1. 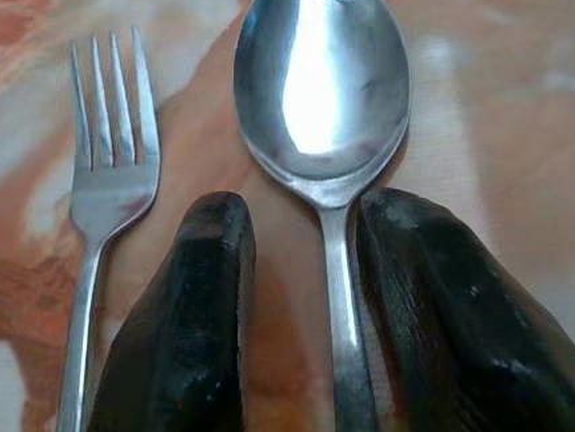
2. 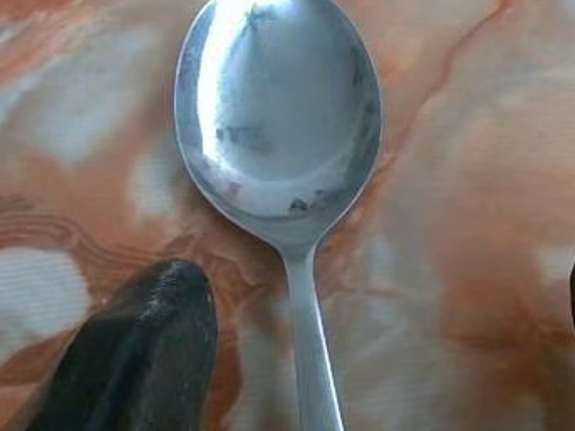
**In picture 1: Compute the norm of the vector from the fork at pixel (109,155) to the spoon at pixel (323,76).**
0.057 metres.

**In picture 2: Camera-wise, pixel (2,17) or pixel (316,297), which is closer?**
Pixel (316,297).

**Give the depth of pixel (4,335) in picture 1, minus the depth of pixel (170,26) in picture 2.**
-0.053 metres.

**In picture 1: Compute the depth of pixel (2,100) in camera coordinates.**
0.153 metres.

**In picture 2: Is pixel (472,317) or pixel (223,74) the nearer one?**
Pixel (472,317).

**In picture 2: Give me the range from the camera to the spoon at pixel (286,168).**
0.129 metres.

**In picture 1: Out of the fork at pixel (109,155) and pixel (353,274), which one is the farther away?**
The fork at pixel (109,155).

